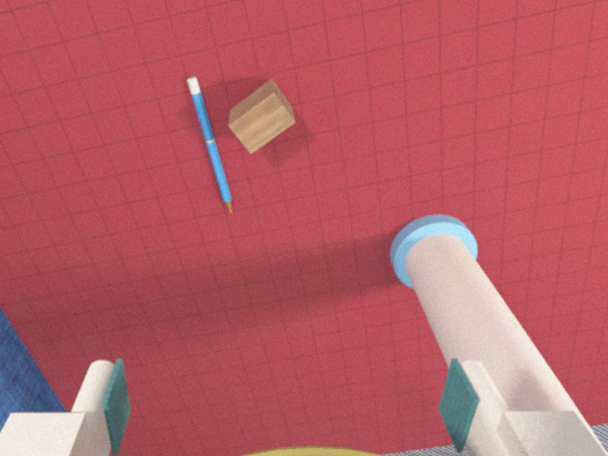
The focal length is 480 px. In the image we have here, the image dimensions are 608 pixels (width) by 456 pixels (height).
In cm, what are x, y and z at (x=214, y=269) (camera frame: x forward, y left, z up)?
(53.9, 10.3, -4.7)

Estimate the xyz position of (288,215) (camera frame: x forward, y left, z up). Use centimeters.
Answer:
(51.3, 1.8, 1.3)

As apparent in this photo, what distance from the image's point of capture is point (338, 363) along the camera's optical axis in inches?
24.84

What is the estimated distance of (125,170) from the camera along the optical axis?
0.470m

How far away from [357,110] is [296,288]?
217mm

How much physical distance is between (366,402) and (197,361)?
24.5 centimetres

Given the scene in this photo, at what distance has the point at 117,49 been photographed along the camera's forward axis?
1.356 feet

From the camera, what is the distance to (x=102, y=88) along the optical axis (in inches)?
16.87

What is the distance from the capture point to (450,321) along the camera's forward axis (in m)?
0.414

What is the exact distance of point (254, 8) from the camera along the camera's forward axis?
40.9 centimetres

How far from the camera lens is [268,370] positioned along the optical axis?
0.628 meters

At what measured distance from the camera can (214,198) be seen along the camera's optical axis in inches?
19.48
